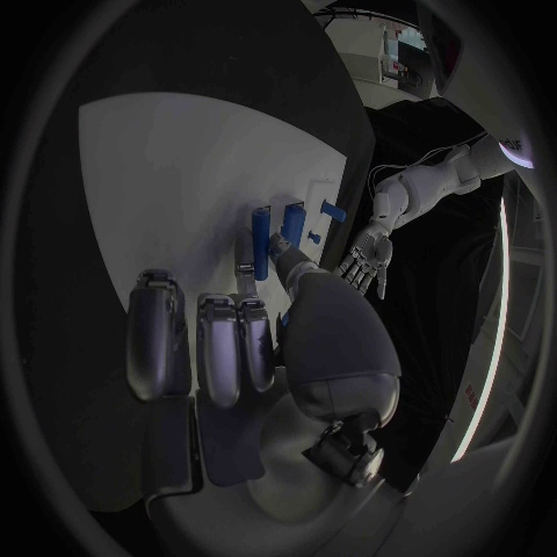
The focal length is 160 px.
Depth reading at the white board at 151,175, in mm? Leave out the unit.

66

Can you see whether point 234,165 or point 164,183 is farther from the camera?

point 234,165

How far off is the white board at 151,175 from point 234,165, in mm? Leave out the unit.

64

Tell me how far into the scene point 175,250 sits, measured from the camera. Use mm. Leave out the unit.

99

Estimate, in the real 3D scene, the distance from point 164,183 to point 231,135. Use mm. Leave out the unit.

57

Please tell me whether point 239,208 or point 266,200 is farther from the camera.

point 266,200

